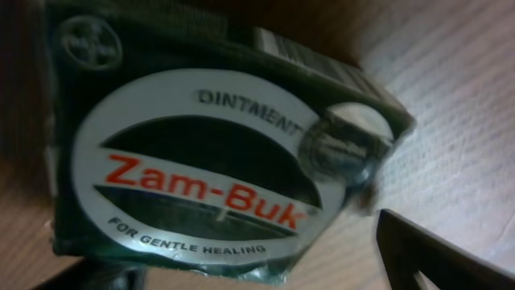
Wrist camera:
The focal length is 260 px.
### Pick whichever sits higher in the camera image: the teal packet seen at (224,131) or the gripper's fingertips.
The teal packet seen at (224,131).

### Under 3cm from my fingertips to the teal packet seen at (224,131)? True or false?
False.

